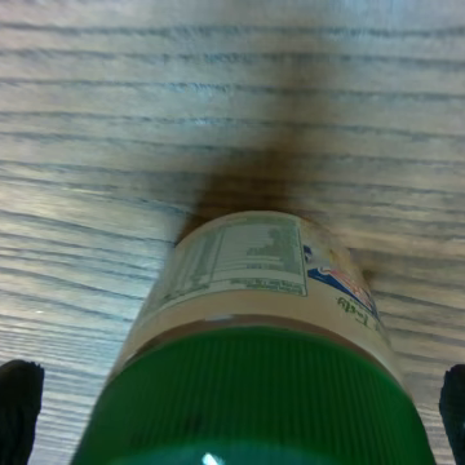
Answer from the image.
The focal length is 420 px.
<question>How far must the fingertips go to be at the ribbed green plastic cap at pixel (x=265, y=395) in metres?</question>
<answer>0.035 metres</answer>
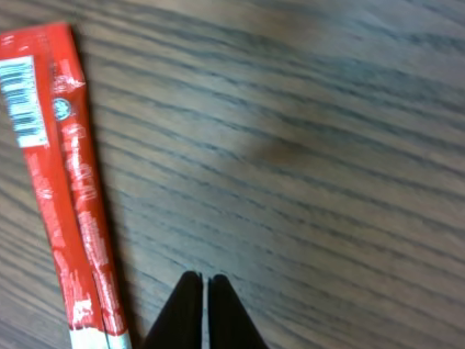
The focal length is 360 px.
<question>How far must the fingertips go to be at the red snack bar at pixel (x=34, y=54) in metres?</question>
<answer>0.101 metres</answer>
